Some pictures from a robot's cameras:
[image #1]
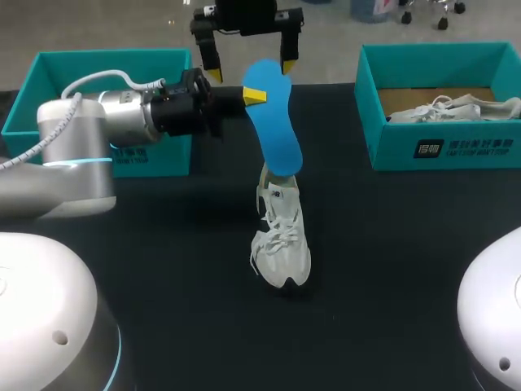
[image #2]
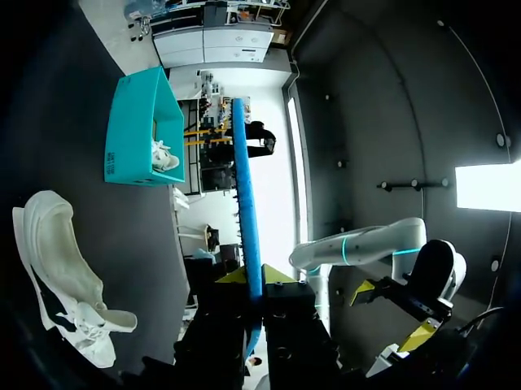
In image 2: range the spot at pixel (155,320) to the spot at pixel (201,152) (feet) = 9
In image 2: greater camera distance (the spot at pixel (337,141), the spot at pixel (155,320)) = spot at pixel (337,141)
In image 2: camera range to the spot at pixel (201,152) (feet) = 9
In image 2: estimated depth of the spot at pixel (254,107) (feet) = 11
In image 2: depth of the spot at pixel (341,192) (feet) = 10
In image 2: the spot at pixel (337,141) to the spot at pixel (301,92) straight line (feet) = 4
